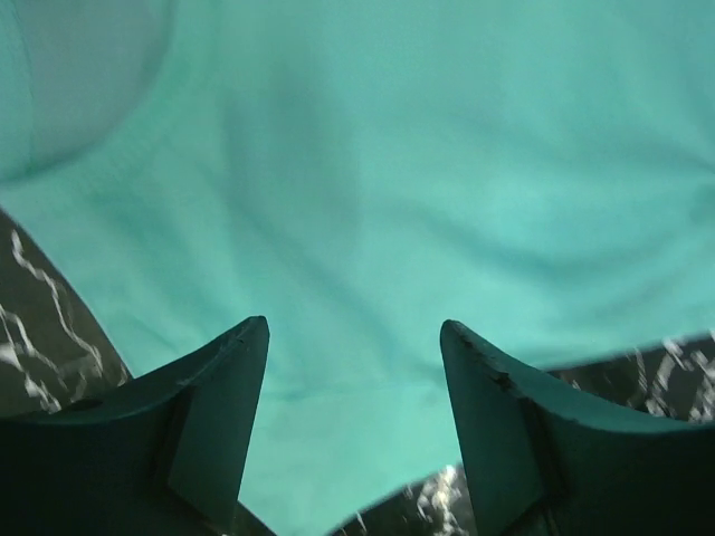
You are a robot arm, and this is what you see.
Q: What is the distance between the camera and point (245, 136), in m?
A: 0.191
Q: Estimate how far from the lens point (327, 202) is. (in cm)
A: 21.2
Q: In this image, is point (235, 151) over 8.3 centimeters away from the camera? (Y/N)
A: Y
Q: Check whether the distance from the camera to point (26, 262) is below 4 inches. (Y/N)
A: N
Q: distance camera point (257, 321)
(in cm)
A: 13.6
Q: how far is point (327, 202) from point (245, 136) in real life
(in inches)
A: 1.9
